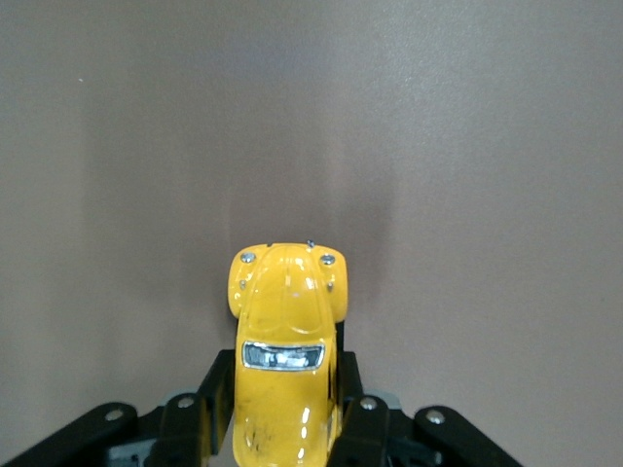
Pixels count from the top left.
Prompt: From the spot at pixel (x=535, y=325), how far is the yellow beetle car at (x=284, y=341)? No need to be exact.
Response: 12 cm

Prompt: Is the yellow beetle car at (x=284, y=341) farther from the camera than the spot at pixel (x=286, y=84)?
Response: No

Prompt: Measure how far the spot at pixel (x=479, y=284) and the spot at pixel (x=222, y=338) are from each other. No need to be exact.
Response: 12 cm

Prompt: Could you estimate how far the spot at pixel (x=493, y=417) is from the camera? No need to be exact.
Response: 18 cm

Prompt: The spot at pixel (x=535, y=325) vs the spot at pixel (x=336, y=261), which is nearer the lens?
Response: The spot at pixel (x=336, y=261)

